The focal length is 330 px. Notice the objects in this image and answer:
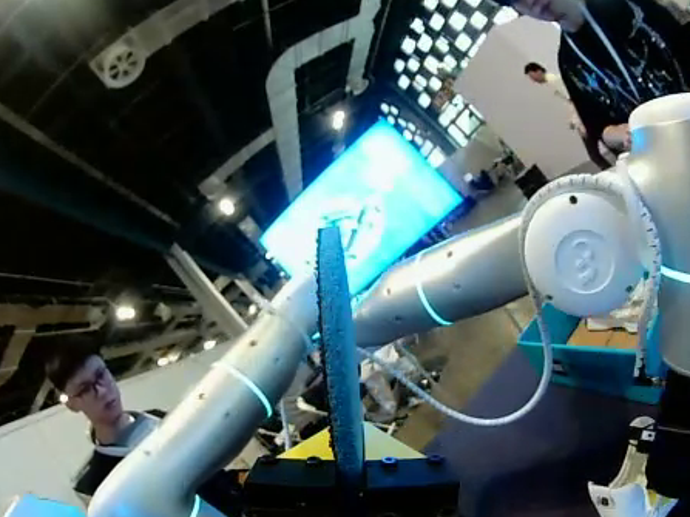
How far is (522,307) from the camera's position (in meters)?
2.696

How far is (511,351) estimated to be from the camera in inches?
35.74

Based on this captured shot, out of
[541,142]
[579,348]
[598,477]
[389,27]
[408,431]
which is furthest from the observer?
[389,27]

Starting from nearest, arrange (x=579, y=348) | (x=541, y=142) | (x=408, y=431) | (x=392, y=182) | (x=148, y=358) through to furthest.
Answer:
(x=579, y=348), (x=392, y=182), (x=408, y=431), (x=541, y=142), (x=148, y=358)

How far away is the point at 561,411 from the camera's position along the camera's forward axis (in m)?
0.538

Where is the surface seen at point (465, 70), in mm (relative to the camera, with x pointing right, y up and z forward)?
(2244, 3734, 5236)

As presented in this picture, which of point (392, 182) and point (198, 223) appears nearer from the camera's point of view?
point (392, 182)

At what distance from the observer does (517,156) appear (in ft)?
18.446

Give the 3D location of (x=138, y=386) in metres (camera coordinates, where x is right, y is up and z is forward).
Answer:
(-3.332, -1.902, 4.119)

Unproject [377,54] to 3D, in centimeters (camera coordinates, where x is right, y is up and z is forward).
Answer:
(71.2, 487.8, 660.4)

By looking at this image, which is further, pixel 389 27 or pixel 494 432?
pixel 389 27

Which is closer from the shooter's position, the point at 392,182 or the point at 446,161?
the point at 392,182

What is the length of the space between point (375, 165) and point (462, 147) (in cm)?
592.3

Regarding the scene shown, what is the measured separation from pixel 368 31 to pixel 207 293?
6.443 meters

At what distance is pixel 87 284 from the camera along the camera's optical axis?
485.6 cm

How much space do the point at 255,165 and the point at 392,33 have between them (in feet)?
14.147

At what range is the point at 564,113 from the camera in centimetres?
423.8

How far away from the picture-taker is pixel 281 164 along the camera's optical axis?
7.090 meters

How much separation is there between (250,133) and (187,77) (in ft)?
6.563

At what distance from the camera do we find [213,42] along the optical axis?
400.8 centimetres

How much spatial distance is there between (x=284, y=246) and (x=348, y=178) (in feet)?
1.759

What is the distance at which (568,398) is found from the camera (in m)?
0.546

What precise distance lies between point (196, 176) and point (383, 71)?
4.958 metres
